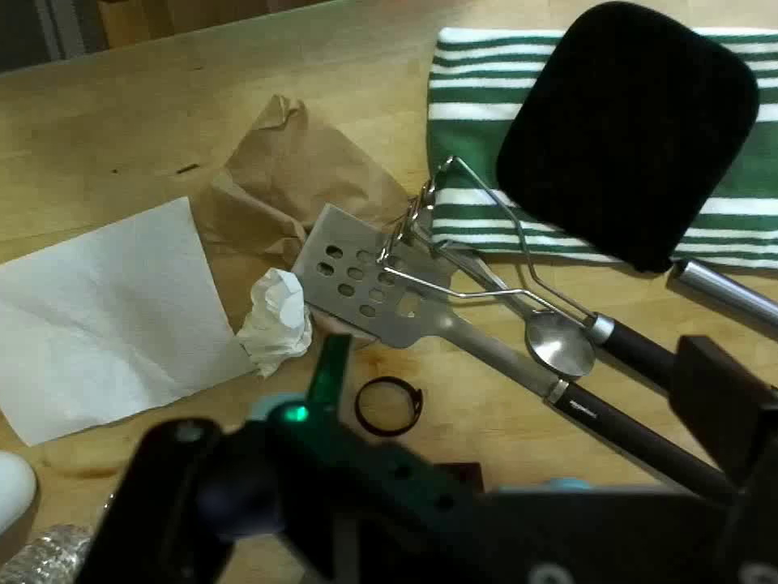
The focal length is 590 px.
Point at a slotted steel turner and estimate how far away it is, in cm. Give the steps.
Pixel: (349, 289)
Edges: (305, 245), (728, 482)
Apparent span = √((728 - 305)² + (482 - 245)²) = 485 px
Physical span ≈ 40.7 cm
Distance from the camera = focal length × physical span / apparent span = 590 × 40.7 / 485 = 49.5 cm
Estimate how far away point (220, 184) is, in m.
0.500
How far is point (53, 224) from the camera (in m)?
0.539
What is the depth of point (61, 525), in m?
0.628
